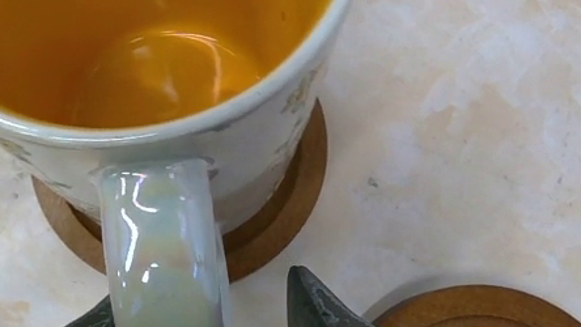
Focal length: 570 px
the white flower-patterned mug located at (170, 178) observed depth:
9 cm
